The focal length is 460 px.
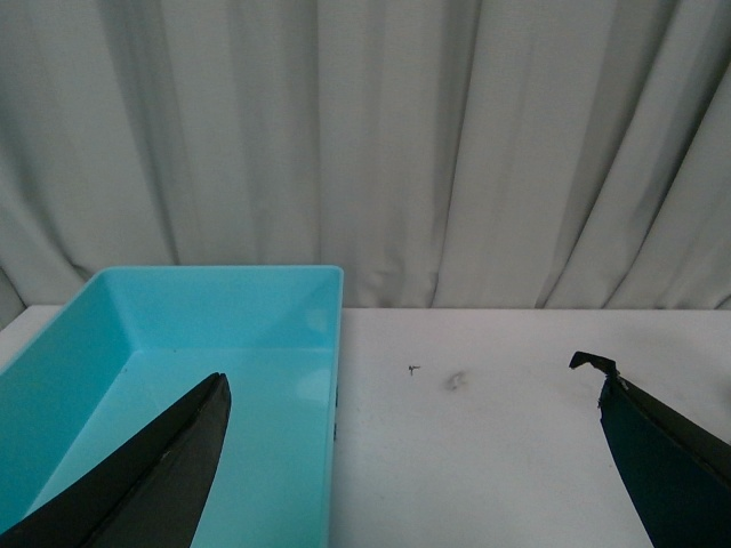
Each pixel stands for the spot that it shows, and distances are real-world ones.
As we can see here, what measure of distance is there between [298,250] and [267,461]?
232 mm

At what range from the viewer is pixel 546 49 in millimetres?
379

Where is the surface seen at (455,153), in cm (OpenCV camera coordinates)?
(9.1, -12.8, 45.8)

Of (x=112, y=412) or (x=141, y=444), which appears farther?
(x=112, y=412)

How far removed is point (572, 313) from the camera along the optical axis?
22.77 inches

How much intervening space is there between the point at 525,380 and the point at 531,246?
0.15m

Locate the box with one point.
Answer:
(332, 332)

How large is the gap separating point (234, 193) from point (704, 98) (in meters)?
0.46

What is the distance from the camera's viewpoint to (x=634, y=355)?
1.658 ft

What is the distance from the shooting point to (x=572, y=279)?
1.785 ft

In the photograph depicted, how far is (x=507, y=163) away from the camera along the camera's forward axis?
17.40 inches

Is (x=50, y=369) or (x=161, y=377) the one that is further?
(x=161, y=377)

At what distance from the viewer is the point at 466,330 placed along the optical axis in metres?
0.55

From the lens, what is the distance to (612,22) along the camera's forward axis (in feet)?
1.22

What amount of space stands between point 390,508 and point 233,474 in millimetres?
129

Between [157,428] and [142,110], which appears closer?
[157,428]

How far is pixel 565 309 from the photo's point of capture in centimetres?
58.3

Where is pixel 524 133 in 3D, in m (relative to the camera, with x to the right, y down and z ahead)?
(0.149, -0.137, 0.422)
